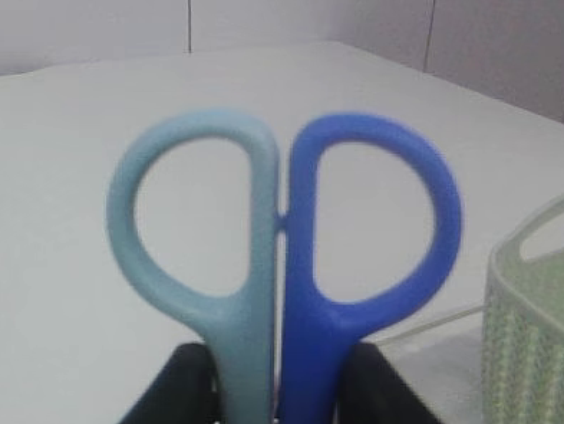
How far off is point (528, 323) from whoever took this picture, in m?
0.241
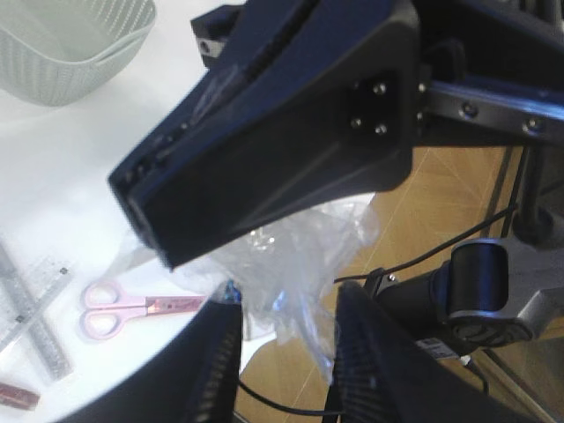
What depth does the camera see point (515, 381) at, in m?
1.956
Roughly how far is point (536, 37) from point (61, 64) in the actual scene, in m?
0.378
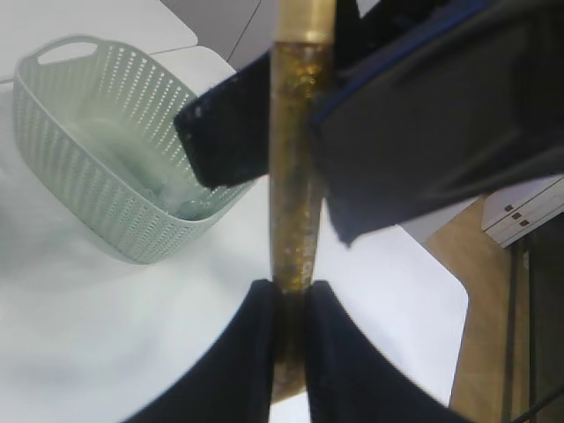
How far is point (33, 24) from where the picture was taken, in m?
0.538
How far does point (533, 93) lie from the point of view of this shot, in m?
0.081
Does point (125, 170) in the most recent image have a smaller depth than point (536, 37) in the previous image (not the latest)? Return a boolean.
False
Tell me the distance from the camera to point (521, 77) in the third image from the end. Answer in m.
1.180
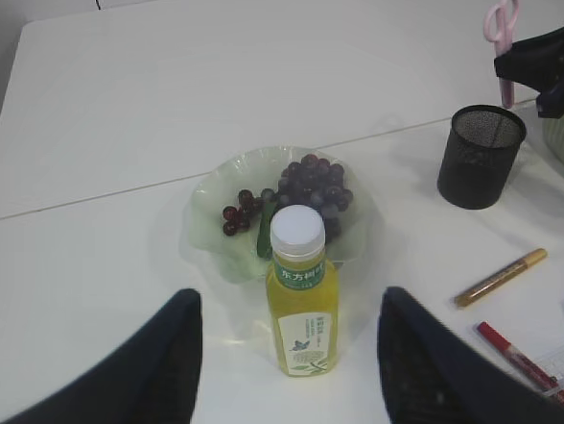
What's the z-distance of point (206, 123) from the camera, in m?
0.750
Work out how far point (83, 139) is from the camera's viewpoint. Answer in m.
0.740
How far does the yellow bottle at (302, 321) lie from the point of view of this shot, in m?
0.390
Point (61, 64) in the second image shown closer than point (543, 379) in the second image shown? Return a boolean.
True
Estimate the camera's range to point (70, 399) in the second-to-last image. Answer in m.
0.311
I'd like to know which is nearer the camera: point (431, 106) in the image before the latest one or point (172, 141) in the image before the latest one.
point (431, 106) in the image before the latest one
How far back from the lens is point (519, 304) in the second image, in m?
0.391
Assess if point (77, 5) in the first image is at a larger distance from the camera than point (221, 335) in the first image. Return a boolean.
True
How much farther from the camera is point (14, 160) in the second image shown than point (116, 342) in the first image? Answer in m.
0.059
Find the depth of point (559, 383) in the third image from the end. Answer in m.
2.114
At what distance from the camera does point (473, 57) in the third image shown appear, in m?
0.080
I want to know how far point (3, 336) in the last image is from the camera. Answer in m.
0.529
